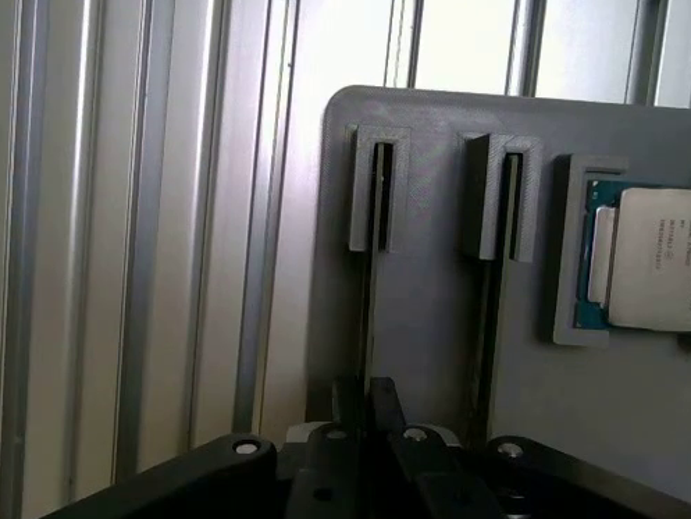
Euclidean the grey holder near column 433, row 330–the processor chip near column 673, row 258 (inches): 2.9
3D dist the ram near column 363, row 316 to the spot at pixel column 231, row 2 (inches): 4.3
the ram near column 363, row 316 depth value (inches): 6.9
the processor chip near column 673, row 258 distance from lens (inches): 6.5
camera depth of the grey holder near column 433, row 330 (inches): 7.0
